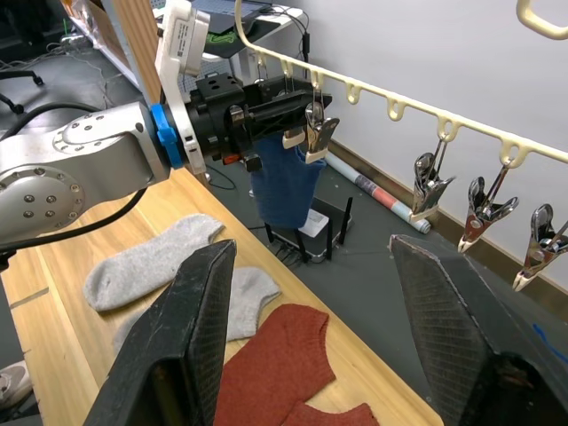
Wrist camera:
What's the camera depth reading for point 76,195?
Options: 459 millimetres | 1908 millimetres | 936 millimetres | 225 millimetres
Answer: 225 millimetres
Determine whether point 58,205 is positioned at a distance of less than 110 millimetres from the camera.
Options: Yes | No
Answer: No
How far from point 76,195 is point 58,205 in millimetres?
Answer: 12 millimetres
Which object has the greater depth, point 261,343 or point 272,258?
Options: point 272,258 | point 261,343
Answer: point 272,258
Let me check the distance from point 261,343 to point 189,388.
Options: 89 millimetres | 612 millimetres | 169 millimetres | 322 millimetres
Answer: 322 millimetres
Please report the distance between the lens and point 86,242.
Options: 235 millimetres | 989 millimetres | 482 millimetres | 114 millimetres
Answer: 482 millimetres
